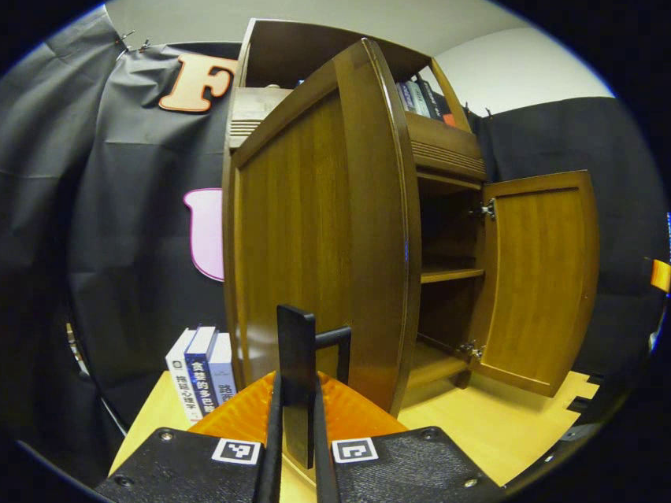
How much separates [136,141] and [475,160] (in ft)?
1.505

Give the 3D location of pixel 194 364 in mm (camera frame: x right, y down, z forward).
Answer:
(-94, 89, 138)

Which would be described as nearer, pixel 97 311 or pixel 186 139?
pixel 97 311

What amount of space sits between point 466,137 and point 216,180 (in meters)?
0.346

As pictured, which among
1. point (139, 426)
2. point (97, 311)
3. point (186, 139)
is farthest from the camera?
point (186, 139)

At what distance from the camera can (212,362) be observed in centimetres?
14.3

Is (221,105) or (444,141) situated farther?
(221,105)

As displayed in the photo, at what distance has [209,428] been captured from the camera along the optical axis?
0.062 m

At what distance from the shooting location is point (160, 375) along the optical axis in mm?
263

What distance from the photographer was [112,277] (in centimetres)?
23.1

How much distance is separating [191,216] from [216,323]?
181mm

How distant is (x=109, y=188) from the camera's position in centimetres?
22.9

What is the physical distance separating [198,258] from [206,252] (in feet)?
0.051

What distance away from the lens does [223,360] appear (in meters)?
0.149

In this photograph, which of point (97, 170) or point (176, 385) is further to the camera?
point (97, 170)

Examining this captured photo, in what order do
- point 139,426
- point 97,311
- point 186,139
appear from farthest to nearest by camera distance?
point 186,139 → point 97,311 → point 139,426

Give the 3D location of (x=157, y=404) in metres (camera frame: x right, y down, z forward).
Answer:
(-0.200, 0.207, 0.186)

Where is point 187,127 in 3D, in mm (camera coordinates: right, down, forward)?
(-224, -228, 302)

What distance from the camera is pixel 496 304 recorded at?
238 mm

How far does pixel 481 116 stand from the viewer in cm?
59.4

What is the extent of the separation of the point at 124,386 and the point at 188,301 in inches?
7.60

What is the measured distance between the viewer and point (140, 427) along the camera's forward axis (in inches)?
5.23

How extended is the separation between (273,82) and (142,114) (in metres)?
0.232
